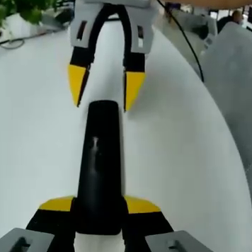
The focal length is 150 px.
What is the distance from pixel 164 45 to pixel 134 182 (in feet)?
1.359

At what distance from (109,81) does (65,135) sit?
0.126m

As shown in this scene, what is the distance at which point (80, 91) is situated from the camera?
0.163 metres

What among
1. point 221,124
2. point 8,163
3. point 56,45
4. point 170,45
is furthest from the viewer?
point 170,45

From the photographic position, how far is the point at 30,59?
305 millimetres

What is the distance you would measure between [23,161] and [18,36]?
644 mm

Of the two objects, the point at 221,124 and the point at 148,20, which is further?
the point at 221,124

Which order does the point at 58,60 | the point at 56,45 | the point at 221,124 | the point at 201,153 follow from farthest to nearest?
the point at 56,45
the point at 58,60
the point at 221,124
the point at 201,153

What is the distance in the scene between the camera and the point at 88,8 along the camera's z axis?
126mm

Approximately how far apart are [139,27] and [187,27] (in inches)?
113.56

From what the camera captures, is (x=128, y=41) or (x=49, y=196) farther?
(x=128, y=41)

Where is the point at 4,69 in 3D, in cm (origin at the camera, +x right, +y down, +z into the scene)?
(-31.1, -15.1, 27.5)

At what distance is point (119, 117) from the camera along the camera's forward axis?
0.638 feet

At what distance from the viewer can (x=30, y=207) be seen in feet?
0.352

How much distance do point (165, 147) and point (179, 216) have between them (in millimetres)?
80

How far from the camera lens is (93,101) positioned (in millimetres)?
192

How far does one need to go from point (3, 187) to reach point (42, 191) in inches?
1.95

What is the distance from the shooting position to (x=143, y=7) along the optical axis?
129 millimetres

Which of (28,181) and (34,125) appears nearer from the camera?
(28,181)

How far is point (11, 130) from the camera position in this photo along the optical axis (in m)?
0.161

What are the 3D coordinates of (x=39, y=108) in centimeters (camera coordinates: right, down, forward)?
(-12.5, -2.5, 19.2)

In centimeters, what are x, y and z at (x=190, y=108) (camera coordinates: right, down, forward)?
(10.3, -2.6, 22.1)

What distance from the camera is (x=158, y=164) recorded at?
0.156 metres
